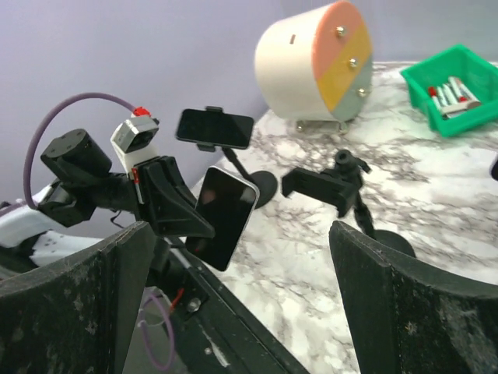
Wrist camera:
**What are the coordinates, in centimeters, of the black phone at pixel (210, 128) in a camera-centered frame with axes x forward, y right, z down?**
(58.3, -7.8, -11.6)

